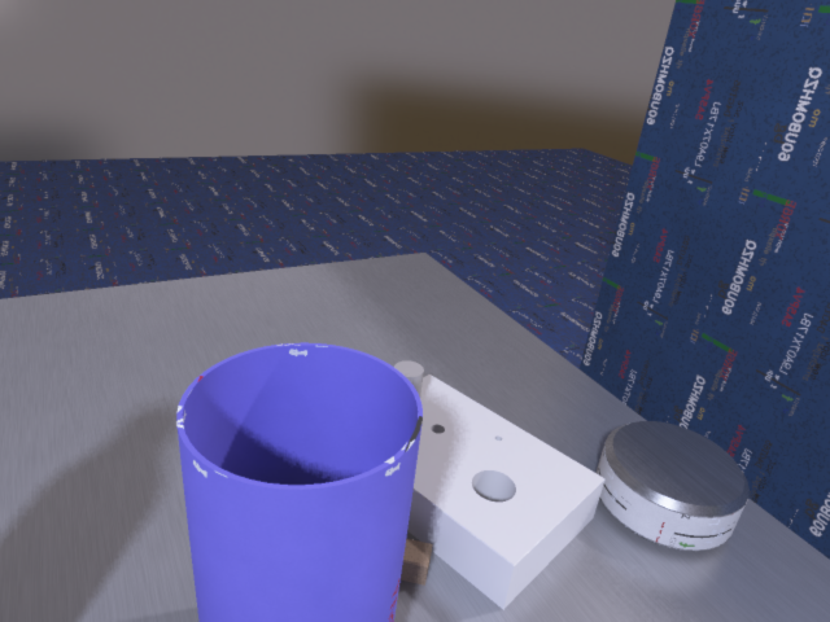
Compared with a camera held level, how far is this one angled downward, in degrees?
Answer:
~27°
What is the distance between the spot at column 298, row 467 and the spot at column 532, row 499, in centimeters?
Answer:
~13.8 cm
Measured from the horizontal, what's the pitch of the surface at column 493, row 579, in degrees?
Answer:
~90°
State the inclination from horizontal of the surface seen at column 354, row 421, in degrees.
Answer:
~90°
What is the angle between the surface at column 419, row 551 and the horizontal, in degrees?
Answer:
~0°
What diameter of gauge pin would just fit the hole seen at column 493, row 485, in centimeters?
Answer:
~2.5 cm
